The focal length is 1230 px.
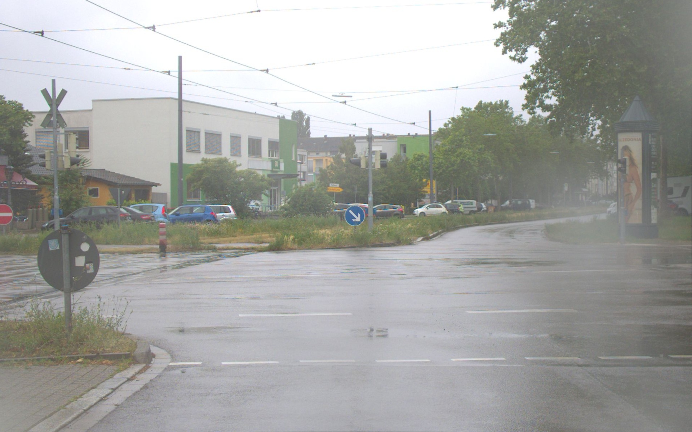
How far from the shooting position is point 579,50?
4974cm

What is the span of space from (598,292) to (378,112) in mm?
17742

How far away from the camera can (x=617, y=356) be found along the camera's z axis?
11.8 m

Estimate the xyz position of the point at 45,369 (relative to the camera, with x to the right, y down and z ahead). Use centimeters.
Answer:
(-252, 133, 1045)

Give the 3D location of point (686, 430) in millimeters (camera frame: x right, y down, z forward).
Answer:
(2265, 1436, 8170)

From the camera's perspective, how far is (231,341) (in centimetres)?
1266

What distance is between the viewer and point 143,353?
434 inches

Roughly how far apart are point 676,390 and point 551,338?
11.5 feet

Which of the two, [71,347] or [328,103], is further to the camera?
[328,103]

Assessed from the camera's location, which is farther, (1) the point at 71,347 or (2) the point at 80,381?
(1) the point at 71,347

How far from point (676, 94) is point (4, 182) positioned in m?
33.8

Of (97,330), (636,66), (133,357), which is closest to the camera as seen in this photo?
(133,357)

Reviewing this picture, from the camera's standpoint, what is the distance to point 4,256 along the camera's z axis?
35579 millimetres

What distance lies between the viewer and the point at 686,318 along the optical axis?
15191 mm

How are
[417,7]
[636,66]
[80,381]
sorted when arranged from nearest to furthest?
[80,381] → [417,7] → [636,66]

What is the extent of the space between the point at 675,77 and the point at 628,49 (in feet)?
7.09

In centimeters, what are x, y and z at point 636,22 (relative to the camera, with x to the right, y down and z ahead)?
(1159, -746, 4887)

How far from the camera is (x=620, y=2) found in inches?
1924

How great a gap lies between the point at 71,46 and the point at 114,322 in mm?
3628

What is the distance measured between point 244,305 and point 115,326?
4.83m

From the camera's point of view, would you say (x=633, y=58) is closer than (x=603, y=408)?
No

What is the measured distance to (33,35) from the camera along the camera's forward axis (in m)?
9.19

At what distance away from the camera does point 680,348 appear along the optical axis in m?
12.4
